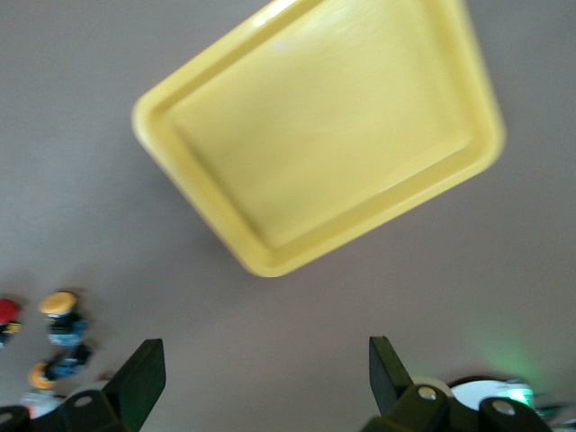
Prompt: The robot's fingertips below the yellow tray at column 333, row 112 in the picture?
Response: yes

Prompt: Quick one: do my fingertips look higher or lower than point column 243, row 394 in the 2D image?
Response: higher

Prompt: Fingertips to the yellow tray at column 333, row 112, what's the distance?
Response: ~28.7 cm

